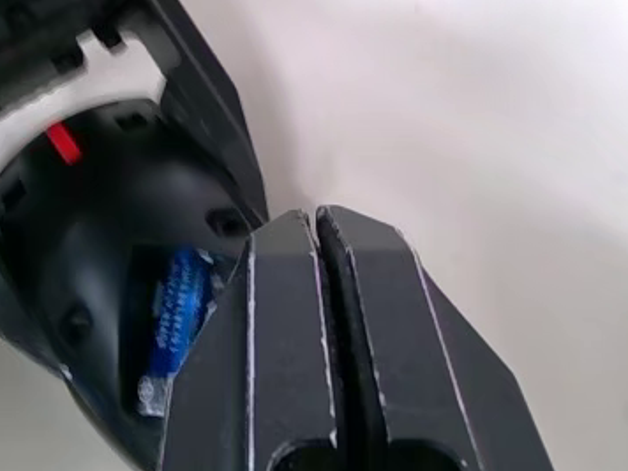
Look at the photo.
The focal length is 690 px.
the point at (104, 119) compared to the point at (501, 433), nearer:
the point at (501, 433)
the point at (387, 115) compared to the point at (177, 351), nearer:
the point at (177, 351)
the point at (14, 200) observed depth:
16.9 cm
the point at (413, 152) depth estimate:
19.3 cm
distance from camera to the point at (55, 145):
17.0 cm
